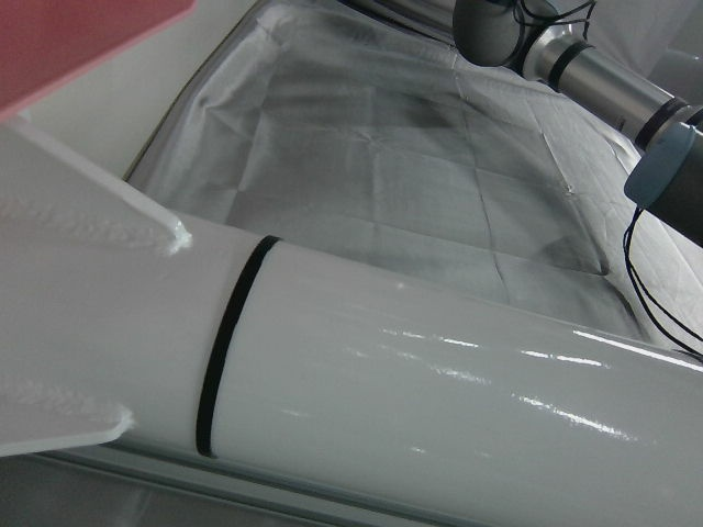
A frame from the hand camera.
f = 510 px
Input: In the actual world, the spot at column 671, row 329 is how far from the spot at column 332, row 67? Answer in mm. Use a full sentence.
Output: The straight-line distance between the spot at column 671, row 329 and the spot at column 332, row 67 is 721 mm.
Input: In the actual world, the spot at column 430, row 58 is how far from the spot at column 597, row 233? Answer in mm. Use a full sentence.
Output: The straight-line distance between the spot at column 430, row 58 and the spot at column 597, row 233 is 591 mm.
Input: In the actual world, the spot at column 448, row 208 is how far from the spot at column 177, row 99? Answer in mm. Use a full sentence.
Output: The straight-line distance between the spot at column 448, row 208 and the spot at column 177, row 99 is 411 mm.
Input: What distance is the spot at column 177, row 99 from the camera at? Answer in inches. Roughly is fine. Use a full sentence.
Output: The distance from the camera to the spot at column 177, row 99 is 27 in.
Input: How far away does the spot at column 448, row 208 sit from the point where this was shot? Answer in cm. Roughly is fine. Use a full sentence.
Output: The estimated depth of the spot at column 448, row 208 from the camera is 76 cm.
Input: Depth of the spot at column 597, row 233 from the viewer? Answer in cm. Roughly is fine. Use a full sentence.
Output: In camera coordinates, the spot at column 597, row 233 has a depth of 82 cm.
